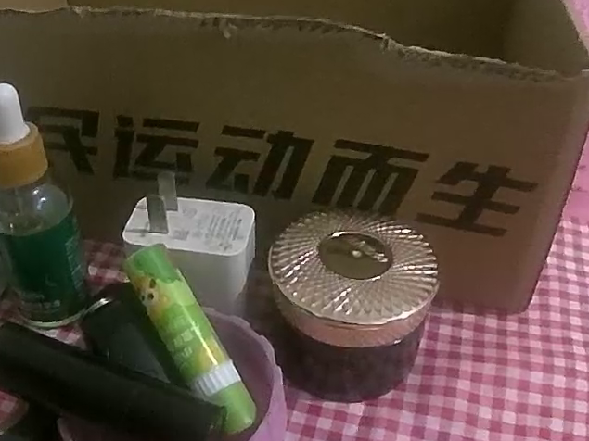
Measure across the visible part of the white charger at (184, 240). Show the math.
Actual size ≈ 4.5 cm
Edges: (127, 220), (251, 264)
Apparent size = sqrt((251 - 127)^2 + (264 - 220)^2) = 132 px
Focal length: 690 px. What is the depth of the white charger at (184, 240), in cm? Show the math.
Distance from the camera = focal length * actual size / apparent size = 690 * 4.5 / 132 = 23.5 cm
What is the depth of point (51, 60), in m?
0.229
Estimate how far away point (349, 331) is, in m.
0.209
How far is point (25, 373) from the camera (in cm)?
20.1
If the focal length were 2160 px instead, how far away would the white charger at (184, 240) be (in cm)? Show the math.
Distance from the camera = focal length * actual size / apparent size = 2160 * 4.5 / 132 = 73.6 cm
